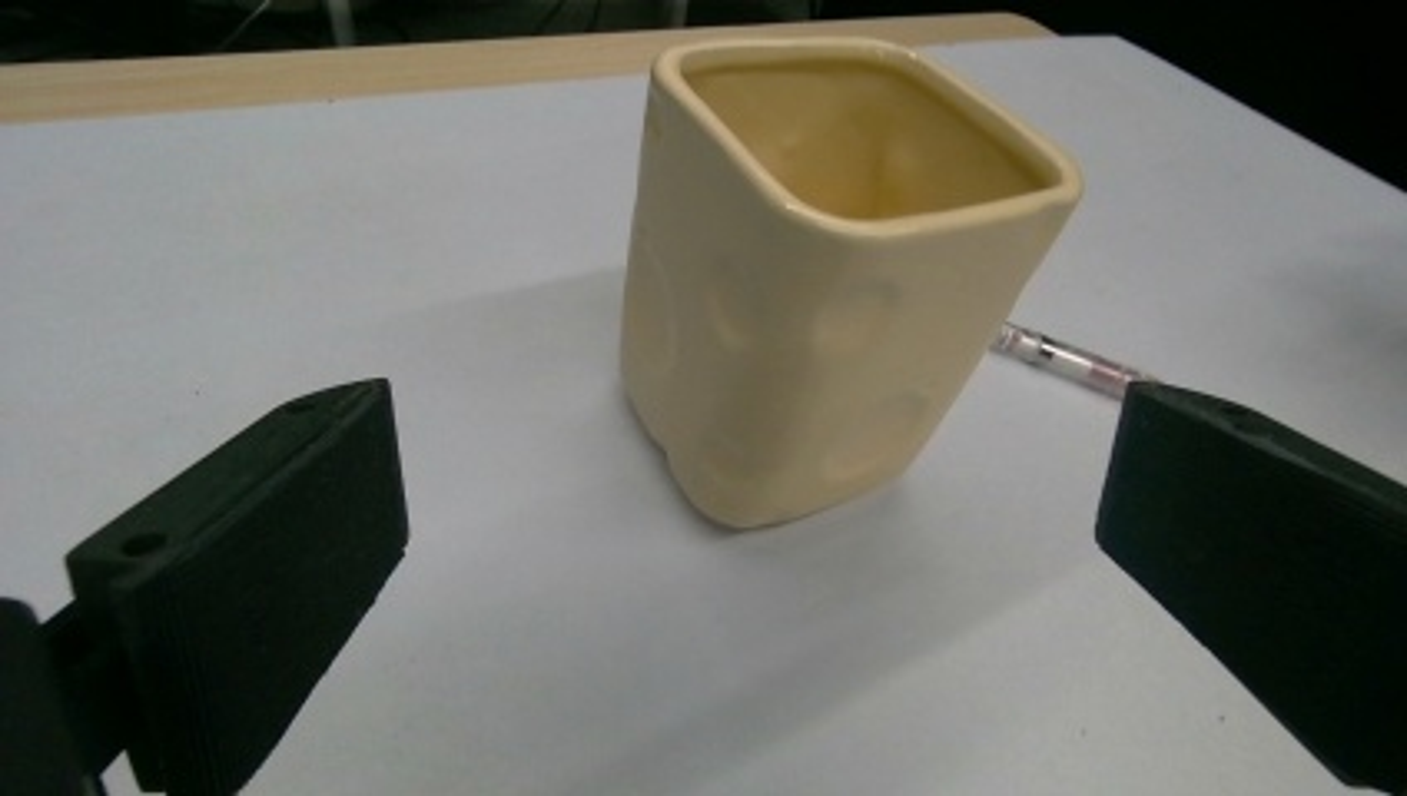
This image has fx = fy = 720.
The width across the cup works out to 99 millimeters.
The range from the camera to the pen is 281 millimeters.
The cup sits 141 millimeters from the camera.
